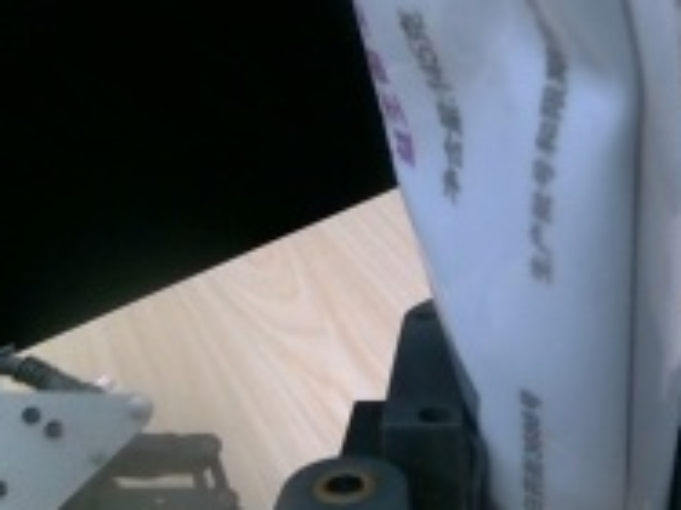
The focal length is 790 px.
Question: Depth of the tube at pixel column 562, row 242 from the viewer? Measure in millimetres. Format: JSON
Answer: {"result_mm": 59}

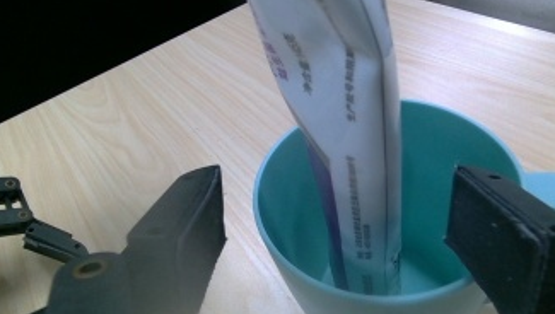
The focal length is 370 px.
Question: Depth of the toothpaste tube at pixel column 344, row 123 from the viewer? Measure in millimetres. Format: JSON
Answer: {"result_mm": 80}

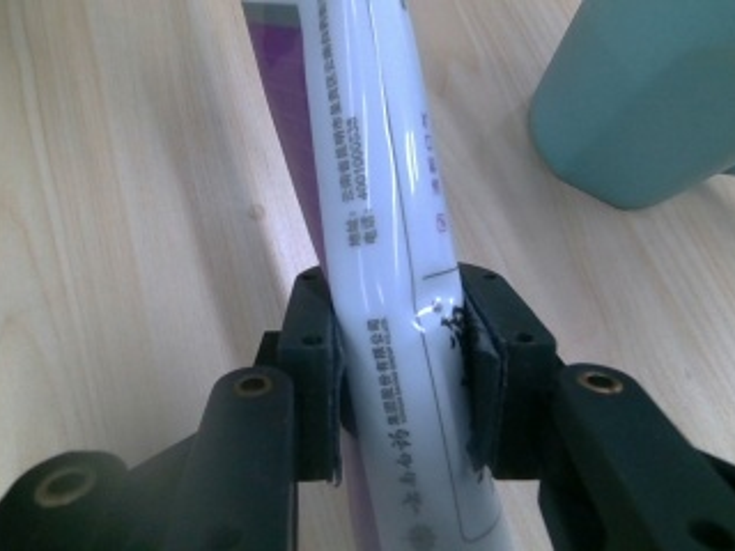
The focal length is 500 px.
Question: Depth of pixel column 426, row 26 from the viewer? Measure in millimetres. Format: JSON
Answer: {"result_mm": 223}

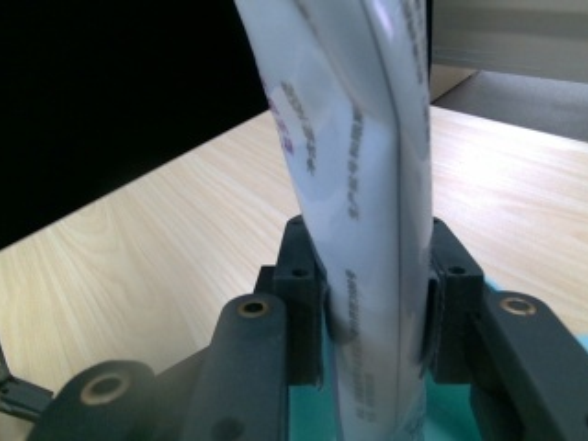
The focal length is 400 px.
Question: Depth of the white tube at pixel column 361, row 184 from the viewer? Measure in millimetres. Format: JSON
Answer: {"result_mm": 61}

